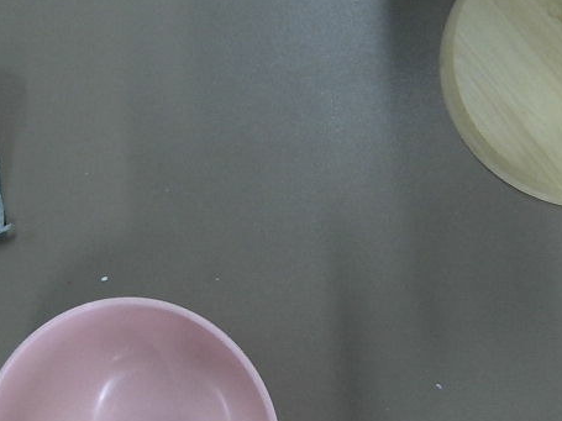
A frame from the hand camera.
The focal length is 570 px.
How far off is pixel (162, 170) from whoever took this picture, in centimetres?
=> 31.4 centimetres.
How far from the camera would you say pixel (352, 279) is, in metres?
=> 0.293 metres.
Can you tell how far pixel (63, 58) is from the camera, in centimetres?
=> 33.1 centimetres.
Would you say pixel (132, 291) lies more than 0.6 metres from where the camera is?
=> No.
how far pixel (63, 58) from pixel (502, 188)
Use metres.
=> 0.252 metres.
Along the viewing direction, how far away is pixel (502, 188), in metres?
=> 0.293 metres.
